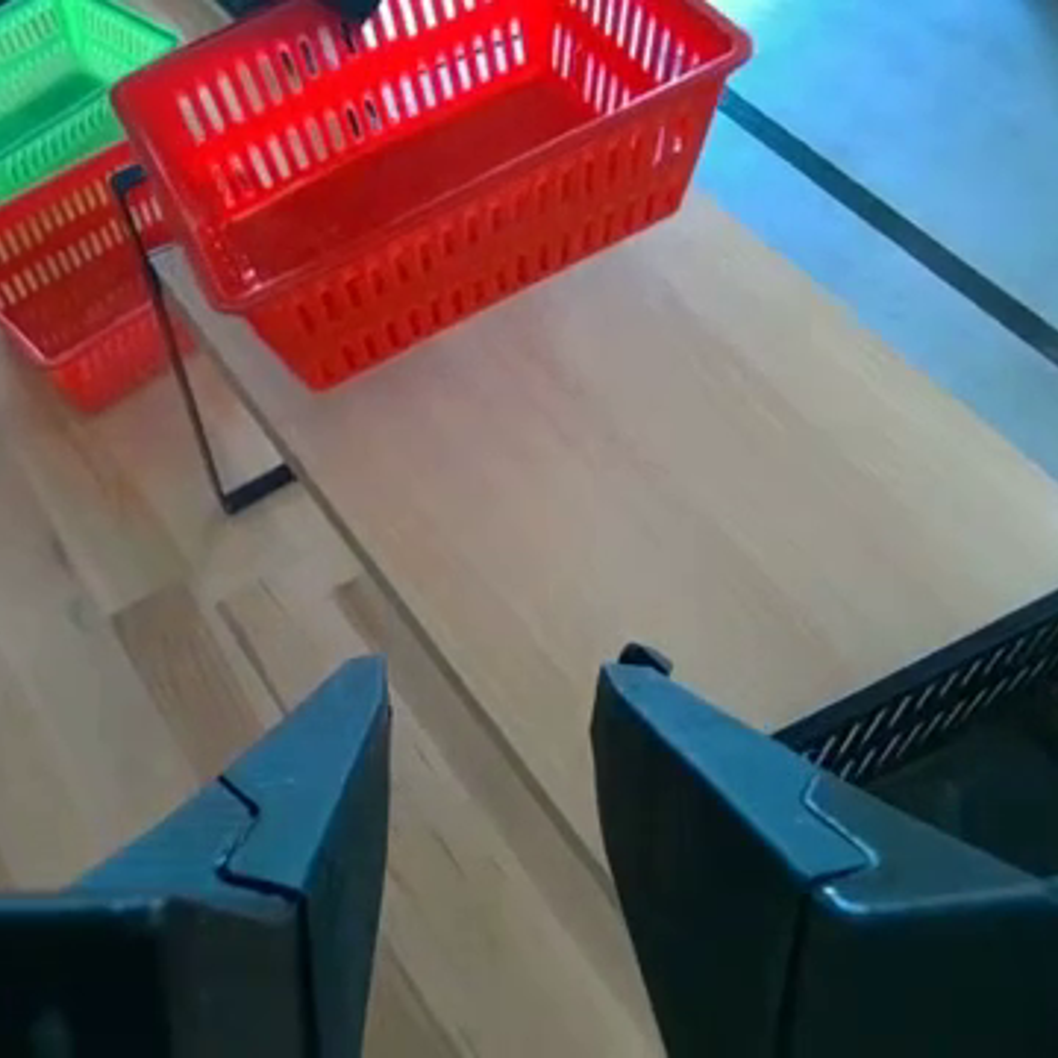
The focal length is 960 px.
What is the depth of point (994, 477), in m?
0.301
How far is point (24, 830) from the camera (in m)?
0.385
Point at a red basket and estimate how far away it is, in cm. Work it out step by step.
Location: (45, 263)
Edge pixels: (27, 195), (131, 392)
Size in the image = √((131 - 27)² + (392 - 195)²) = 223 px
Real size ≈ 12.4 cm
Depth = focal length × real size / size in the image = 960 × 12.4 / 223 = 53.4 cm
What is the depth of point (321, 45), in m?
0.311
